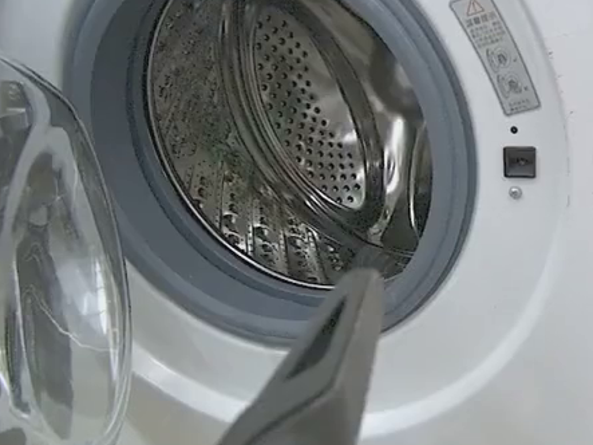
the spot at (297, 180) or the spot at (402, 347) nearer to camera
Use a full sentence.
Out of the spot at (297, 180) and the spot at (402, 347), closest to the camera is the spot at (402, 347).
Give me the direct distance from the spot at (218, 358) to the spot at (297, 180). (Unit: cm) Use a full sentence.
A string stretched from the spot at (218, 358) to the spot at (297, 180) would measure 38.9cm.
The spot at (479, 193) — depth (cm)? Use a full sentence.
The spot at (479, 193) lies at roughly 45.2cm from the camera.
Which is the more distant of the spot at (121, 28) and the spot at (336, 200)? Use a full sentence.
Ranking the spot at (121, 28) and the spot at (336, 200) by depth, the farther comes out as the spot at (336, 200).
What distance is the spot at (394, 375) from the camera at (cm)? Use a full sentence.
The spot at (394, 375) appears at a camera distance of 54.3cm.
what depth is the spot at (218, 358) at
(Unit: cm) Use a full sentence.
The spot at (218, 358) is at a depth of 62.6cm.
